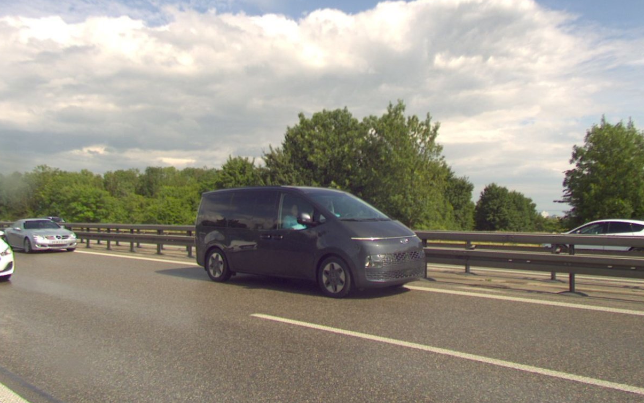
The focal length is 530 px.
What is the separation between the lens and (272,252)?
9.85 meters

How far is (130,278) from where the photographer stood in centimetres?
1213

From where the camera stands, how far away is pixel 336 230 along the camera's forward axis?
8977 millimetres

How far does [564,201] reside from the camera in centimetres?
4293

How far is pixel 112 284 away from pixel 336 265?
5032mm

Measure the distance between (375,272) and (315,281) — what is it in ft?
3.71

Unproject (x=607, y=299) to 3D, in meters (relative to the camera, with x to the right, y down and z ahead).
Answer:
(4.60, 1.53, 8.79)

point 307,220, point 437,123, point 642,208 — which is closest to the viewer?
point 307,220

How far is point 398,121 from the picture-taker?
44.2m

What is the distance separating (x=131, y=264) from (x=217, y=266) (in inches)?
211

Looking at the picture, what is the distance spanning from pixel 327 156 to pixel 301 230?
38757mm

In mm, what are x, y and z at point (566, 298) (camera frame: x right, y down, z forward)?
(3968, 1530, 8823)

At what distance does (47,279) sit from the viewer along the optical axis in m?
11.9

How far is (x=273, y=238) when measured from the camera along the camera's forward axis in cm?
988

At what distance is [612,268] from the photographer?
29.1ft

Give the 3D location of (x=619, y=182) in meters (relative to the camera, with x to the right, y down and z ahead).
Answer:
(16.86, -1.05, 30.99)

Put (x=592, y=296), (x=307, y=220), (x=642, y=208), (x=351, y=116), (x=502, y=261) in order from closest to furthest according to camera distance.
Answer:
1. (x=592, y=296)
2. (x=502, y=261)
3. (x=307, y=220)
4. (x=642, y=208)
5. (x=351, y=116)

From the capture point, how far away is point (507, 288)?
10224mm

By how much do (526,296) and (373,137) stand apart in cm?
3981

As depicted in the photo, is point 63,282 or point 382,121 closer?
point 63,282

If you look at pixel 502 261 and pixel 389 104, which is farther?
pixel 389 104

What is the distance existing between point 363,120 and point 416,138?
6.19 m
